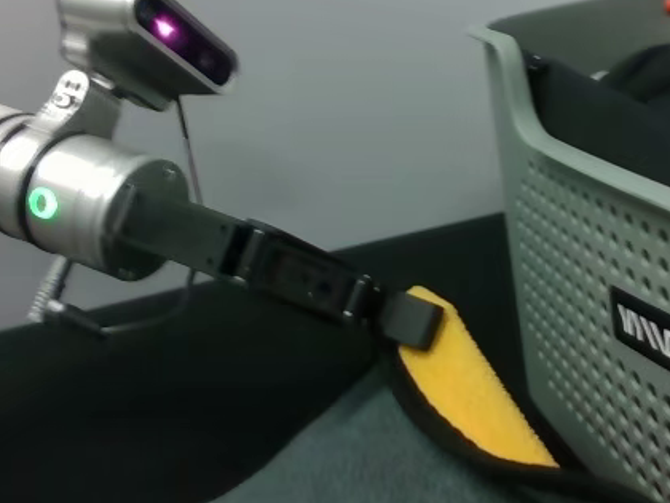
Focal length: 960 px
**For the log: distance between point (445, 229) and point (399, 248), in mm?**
Roughly 40 mm in a straight line.

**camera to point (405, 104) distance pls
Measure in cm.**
Around 69.0 cm.

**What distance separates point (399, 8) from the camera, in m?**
That's 0.662 m.

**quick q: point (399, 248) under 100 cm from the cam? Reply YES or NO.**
YES

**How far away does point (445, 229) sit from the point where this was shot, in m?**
About 0.717 m.

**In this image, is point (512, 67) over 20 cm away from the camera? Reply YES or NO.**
YES

